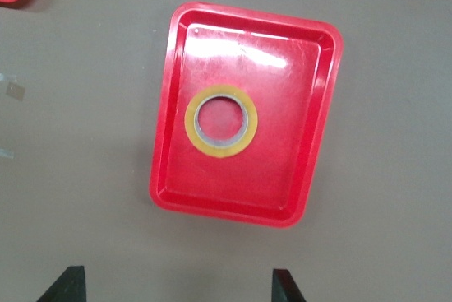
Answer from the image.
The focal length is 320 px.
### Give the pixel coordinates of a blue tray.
blue tray not found

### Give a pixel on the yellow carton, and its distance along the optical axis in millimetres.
no yellow carton in this image

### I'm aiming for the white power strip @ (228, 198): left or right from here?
not found

